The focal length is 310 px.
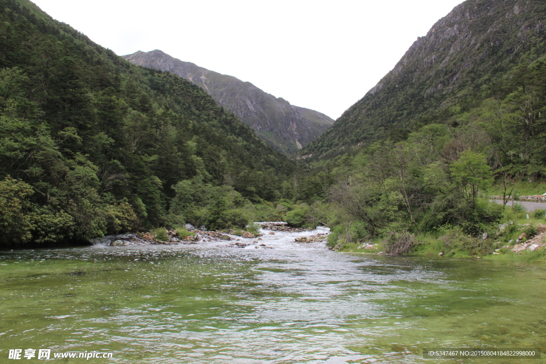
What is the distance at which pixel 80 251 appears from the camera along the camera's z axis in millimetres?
22766

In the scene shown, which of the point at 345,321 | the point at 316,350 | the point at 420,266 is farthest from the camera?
the point at 420,266

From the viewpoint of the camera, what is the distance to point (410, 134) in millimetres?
77938

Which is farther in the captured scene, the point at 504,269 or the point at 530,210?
the point at 530,210

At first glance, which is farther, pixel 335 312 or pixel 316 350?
pixel 335 312

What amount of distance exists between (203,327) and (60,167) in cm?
2690

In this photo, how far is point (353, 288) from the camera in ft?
36.9

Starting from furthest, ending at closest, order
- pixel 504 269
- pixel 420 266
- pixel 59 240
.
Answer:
1. pixel 59 240
2. pixel 420 266
3. pixel 504 269

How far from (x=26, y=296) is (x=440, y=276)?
1484 cm

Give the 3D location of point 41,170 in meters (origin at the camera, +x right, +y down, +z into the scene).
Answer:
(-19.21, -0.93, 25.97)

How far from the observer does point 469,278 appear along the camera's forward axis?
12242 millimetres

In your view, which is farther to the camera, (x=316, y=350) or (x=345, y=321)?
(x=345, y=321)

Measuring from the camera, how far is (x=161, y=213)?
43.6 metres

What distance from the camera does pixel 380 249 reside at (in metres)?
23.7

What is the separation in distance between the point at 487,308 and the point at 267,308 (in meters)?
5.68

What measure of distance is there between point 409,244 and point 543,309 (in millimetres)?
14634

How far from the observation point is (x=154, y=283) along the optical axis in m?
11.9

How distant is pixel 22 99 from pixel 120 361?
3417 cm

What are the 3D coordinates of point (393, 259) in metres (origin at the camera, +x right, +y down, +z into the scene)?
(7.42, 4.80, 19.28)

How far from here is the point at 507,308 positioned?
7.87m

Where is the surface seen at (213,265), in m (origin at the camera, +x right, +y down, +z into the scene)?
(-3.27, 4.60, 17.16)

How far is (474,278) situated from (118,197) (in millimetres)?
36462

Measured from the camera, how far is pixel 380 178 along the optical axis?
104 feet
